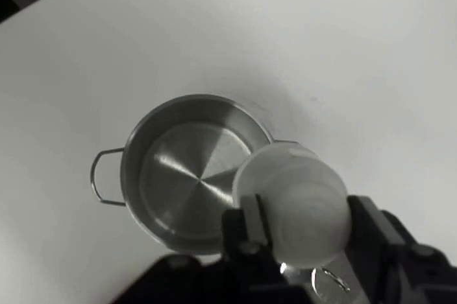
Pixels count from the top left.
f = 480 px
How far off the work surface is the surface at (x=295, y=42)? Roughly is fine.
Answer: It's 0 inches up.
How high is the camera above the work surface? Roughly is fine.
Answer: It's 14 inches up.
